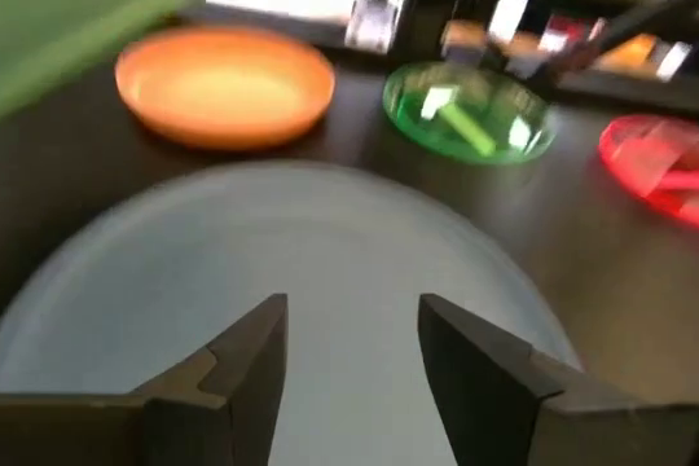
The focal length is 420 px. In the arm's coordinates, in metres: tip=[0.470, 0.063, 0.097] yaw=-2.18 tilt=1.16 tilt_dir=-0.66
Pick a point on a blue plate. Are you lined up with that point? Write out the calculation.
Blue plate: at (342, 278)
Where the gripper would land if it went straight down: (312, 446)
Gap right in the image: about 0.017 m
Gap up in the image: about 0.093 m
Image right, in the arm's axes = (cos(yaw), sin(yaw)) = (cos(-2.18), sin(-2.18)) = (-0.572, -0.820)
Image up, in the arm's axes = (-sin(yaw), cos(yaw)) = (0.820, -0.572)
Move = gap right * image right + gap up * image up = 0.017 * (-0.572, -0.820) + 0.093 * (0.820, -0.572) = (0.067, -0.067) m
Target = tip + move = (0.470, 0.063) + (0.067, -0.067) = (0.537, -0.004) m
Length of the move = sqrt(0.067^2 + (-0.067)^2) = 0.095 m
Lined up (within 0.02 m)? 0.095 >= 0.02, so no
